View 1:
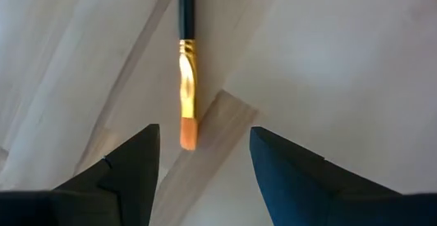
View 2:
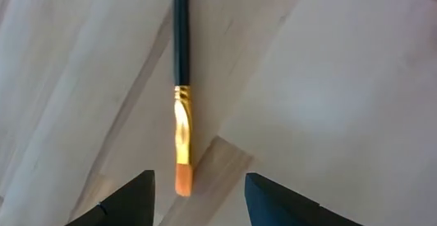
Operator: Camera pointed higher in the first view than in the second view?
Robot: no
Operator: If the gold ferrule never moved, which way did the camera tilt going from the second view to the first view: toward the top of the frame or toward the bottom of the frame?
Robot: toward the bottom of the frame
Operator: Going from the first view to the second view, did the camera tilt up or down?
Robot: up
